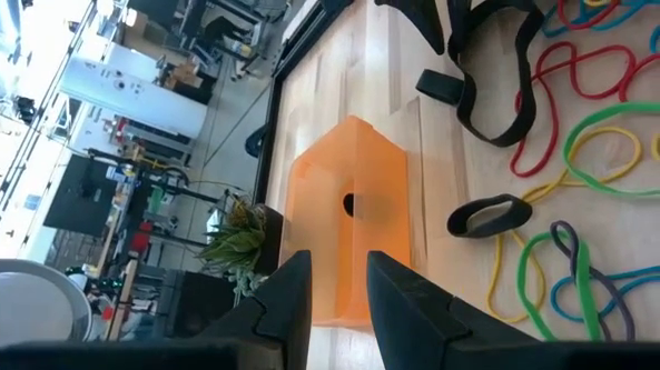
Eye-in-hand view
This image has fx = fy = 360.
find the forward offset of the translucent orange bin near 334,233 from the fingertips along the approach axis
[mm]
I'd say 282mm.
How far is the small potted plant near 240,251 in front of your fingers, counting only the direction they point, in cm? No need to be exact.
About 29cm, forward only.
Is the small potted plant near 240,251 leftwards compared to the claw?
Yes
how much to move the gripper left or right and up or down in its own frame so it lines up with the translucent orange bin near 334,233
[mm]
Go 20mm right and 119mm down.
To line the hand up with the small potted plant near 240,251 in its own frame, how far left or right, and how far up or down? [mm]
Move the gripper 90mm left and 146mm down.
